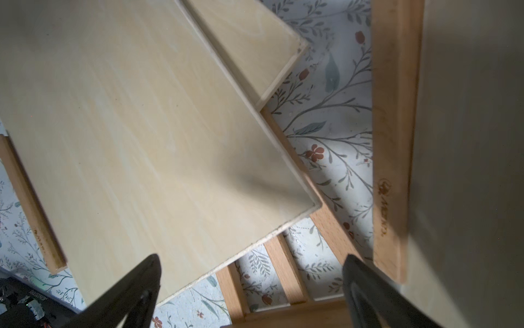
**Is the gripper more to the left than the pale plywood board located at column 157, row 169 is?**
No

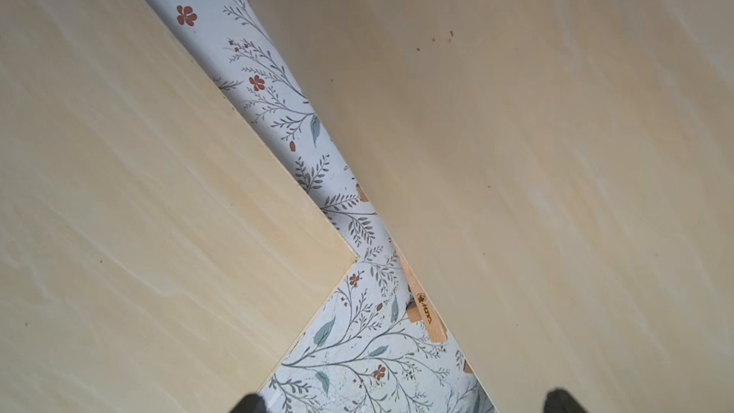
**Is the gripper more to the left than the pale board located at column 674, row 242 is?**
Yes

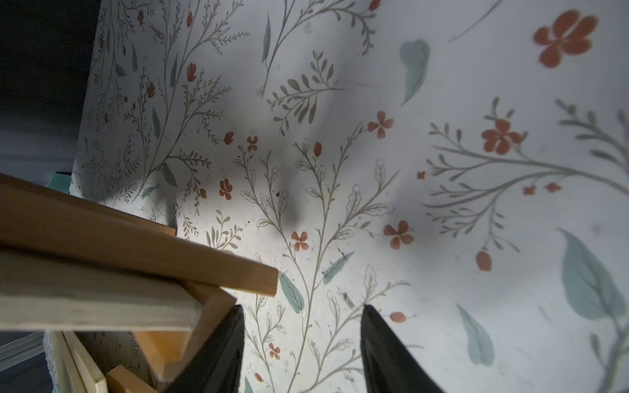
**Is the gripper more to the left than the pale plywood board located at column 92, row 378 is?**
No

